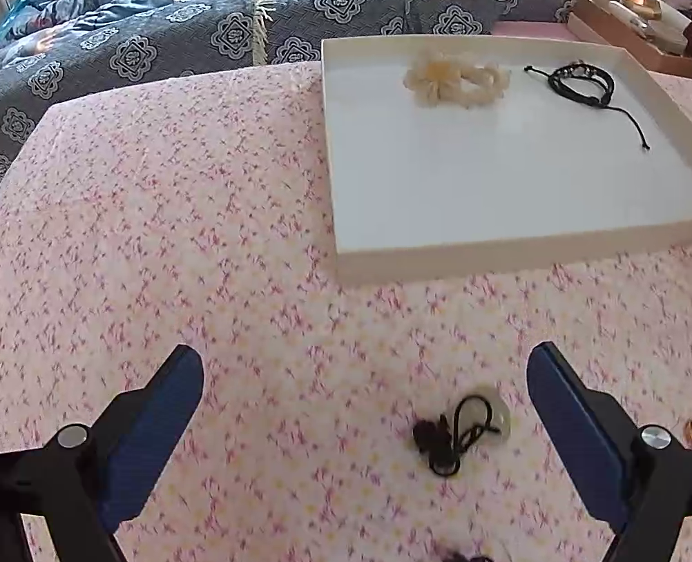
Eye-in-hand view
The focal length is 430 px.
What's the 3D distance the surface at (80, 137) to the surface at (438, 101)? Reply in plain English.
It's about 34.0 centimetres.
What's the distance between the surface at (201, 489) and the surface at (436, 184)? Reply in plain English.
That's roughly 23.6 centimetres.
Give me the depth of the surface at (438, 101). Reply in plain English.
About 33.0 centimetres from the camera.
What's the z-distance of the surface at (201, 489) from the camera? Reply in plain English.
I'd estimate 18.5 centimetres.
Distance from the surface at (486, 505) to the surface at (397, 339)? Reply in plain English.
About 9.9 centimetres, straight-line.
Tell me: the surface at (428, 80) or the surface at (486, 505), which is nearer the camera? Reply in plain English.
That's the surface at (486, 505).
Which sits further from the lens, the surface at (397, 339) or the surface at (80, 137)? Reply in plain English.
I think the surface at (80, 137).
Depth to the surface at (436, 184), please. Reply in plain English.
The camera is 28.1 centimetres from the surface at (436, 184).
